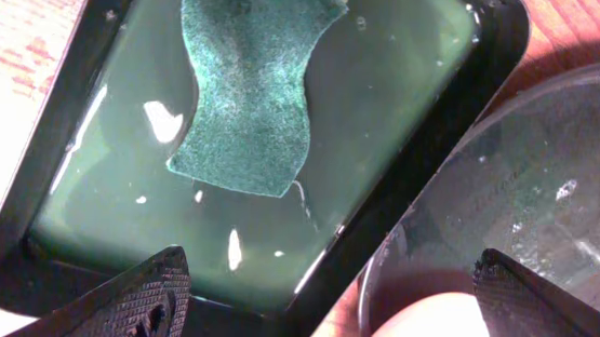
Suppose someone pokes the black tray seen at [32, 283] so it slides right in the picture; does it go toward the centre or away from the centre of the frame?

toward the centre

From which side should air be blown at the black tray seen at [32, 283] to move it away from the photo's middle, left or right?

right

